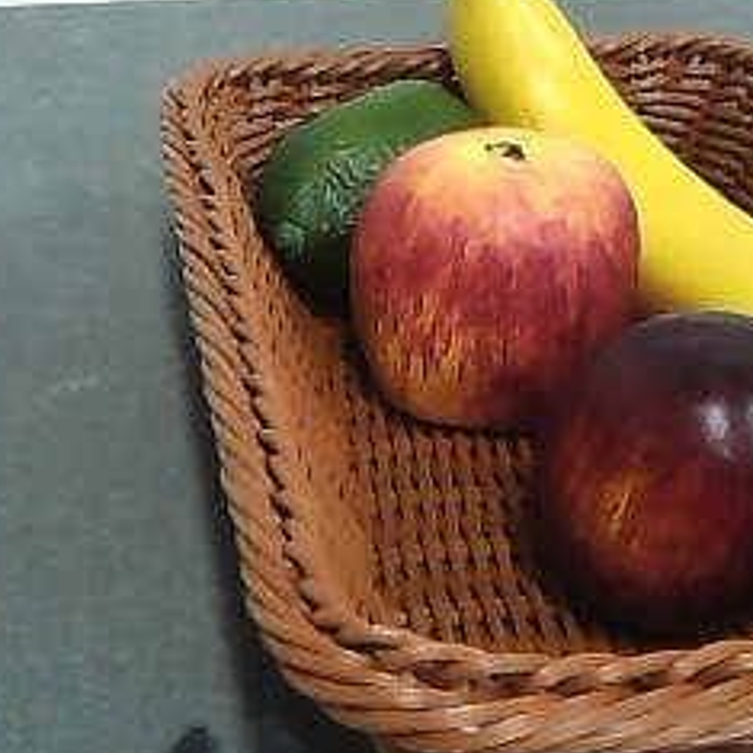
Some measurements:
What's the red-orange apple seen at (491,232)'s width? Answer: The red-orange apple seen at (491,232) measures 6.7 cm across.
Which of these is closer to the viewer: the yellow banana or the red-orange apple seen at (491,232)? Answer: Of the yellow banana and the red-orange apple seen at (491,232), the one in front from the camera's view is the red-orange apple.
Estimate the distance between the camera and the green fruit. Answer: Relative to the camera, the green fruit sits at a depth of 39.2 cm.
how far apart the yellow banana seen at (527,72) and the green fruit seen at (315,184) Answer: As the crow flies, the yellow banana seen at (527,72) to the green fruit seen at (315,184) is 7.2 cm.
